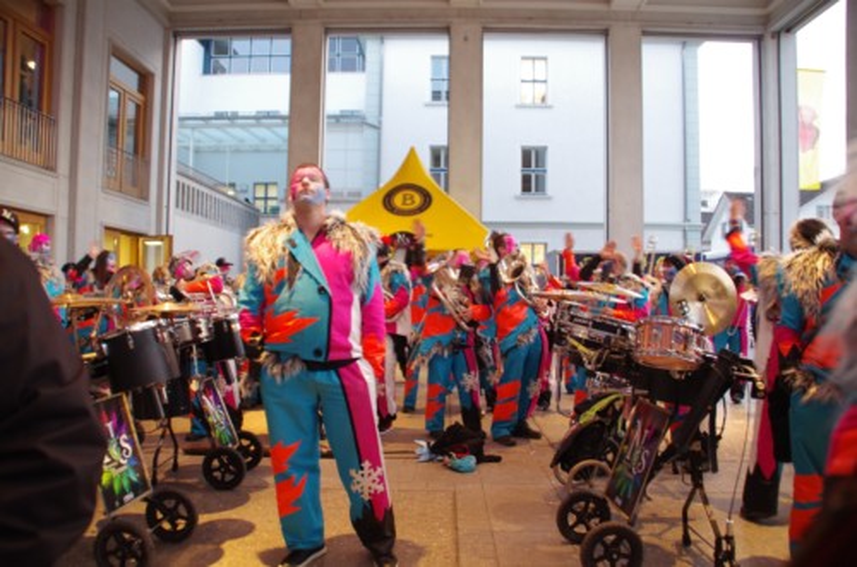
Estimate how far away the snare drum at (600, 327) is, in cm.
310.0
